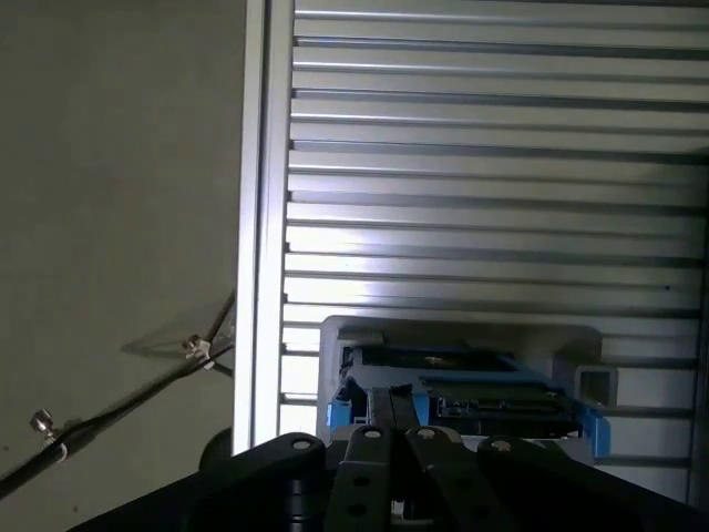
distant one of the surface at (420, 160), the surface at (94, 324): the surface at (94, 324)
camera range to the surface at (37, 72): 1160 millimetres
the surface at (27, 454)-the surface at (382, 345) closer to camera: the surface at (382, 345)
